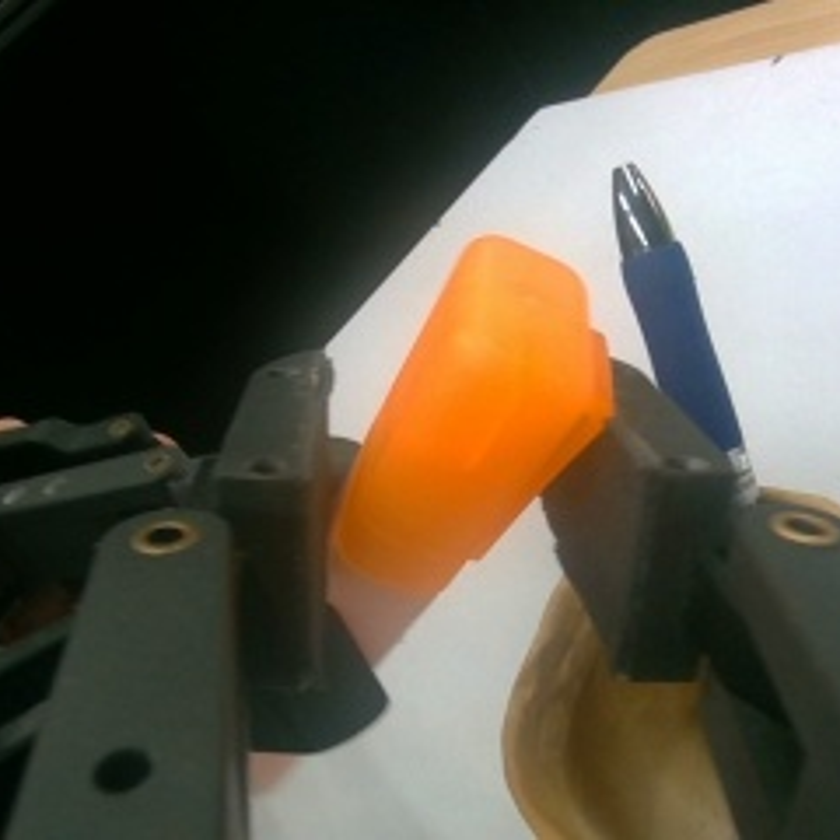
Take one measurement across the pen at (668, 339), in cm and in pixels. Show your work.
Physical size ≈ 1.0 cm
Edges: (647, 346), (704, 329)
Size in the image = √((704 − 647)² + (346 − 329)²) = 59 px
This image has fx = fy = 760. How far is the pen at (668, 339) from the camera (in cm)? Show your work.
Distance from the camera = focal length × physical size / size in the image = 760 × 1.0 / 59 = 12.9 cm
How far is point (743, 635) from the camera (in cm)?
7.0
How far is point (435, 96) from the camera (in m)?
0.895
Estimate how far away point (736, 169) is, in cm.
35.8
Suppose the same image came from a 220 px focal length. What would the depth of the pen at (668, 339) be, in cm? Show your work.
Distance from the camera = focal length × physical size / size in the image = 220 × 1.0 / 59 = 3.7 cm
